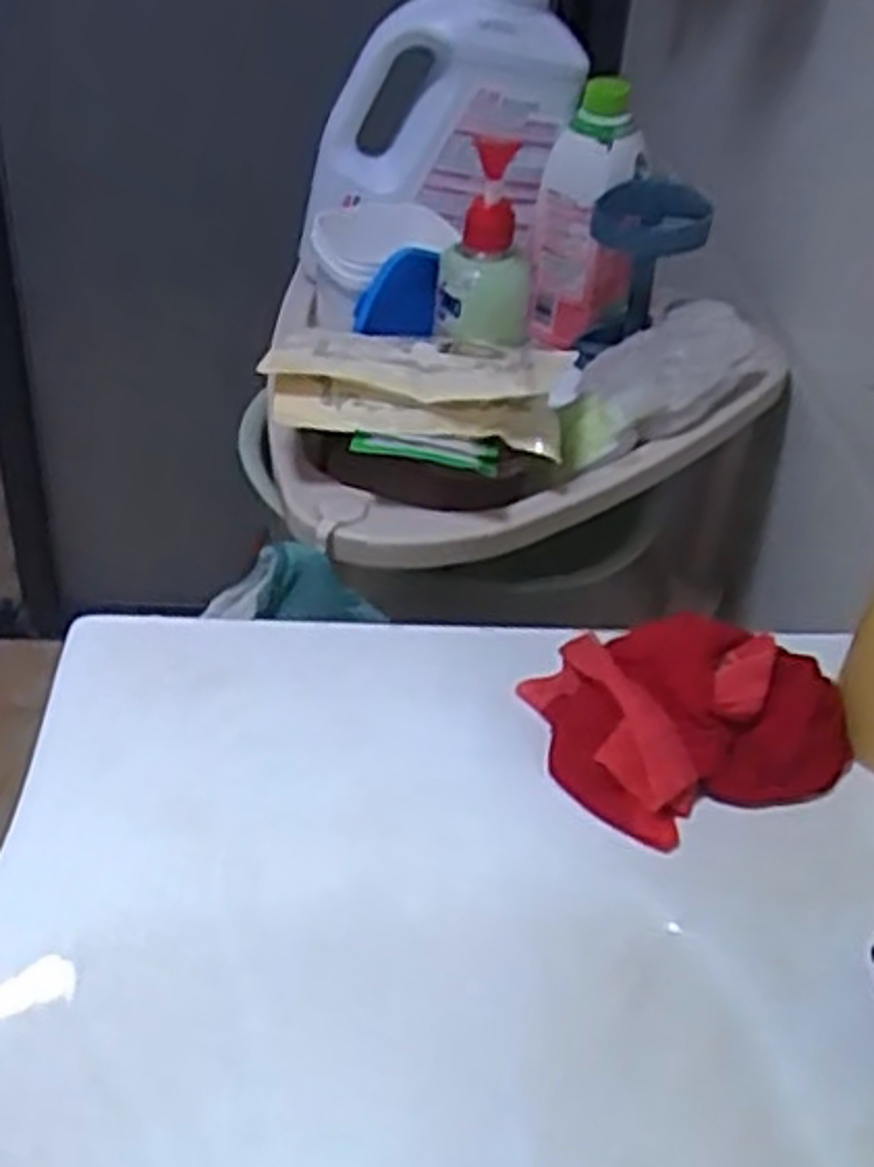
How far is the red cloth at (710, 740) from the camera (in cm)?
52.5
